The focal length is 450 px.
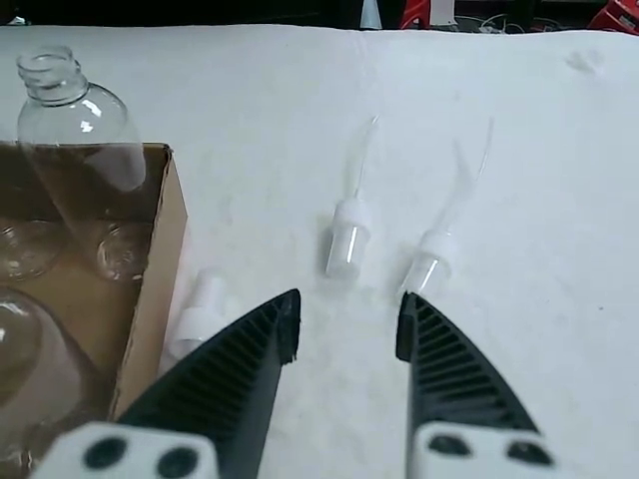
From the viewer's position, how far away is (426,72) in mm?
380

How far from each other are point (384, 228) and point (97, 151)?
0.516 ft

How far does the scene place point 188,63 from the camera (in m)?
0.383

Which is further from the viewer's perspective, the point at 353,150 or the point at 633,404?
the point at 353,150

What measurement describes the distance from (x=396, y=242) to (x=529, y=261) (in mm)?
74

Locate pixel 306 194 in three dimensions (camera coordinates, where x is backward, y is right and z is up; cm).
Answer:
(-28.4, -0.5, 2.4)

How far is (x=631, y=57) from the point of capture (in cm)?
40.8

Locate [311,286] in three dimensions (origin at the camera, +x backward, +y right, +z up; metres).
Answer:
(-0.239, -0.002, -0.029)

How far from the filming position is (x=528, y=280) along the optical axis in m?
0.247

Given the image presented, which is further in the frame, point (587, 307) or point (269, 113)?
point (269, 113)

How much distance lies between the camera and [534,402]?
0.676ft

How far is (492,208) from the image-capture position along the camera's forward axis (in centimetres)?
27.9

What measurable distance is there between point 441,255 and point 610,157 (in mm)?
168

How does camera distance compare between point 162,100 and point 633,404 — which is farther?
point 162,100

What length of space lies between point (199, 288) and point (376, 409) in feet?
0.346

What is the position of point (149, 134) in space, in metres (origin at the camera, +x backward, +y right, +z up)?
(-0.325, -0.118, 0.070)

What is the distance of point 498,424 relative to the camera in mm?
82

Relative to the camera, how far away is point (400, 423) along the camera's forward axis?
0.198 metres

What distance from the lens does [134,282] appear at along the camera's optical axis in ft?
0.817

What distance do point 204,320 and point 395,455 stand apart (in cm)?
10.6

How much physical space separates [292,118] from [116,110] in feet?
0.574
